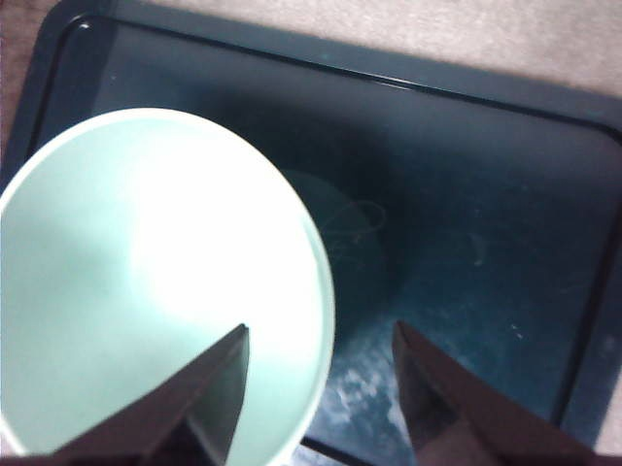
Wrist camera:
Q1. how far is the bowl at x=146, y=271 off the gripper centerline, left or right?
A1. left: 74 mm

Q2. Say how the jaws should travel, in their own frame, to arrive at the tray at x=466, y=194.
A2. right: 52 mm, up: 27 mm, forward: 49 mm

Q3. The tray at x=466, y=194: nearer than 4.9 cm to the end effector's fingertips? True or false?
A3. false

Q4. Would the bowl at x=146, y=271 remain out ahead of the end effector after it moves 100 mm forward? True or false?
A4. false

